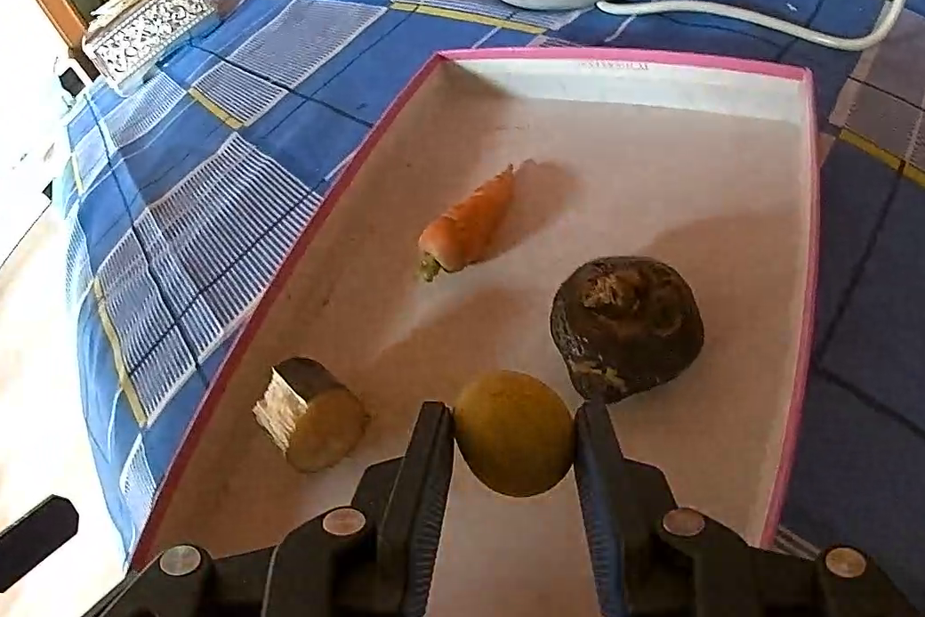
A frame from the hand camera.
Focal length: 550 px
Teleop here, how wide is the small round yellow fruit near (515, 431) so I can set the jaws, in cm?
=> About 2.4 cm
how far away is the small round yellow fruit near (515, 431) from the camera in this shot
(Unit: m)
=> About 0.105 m
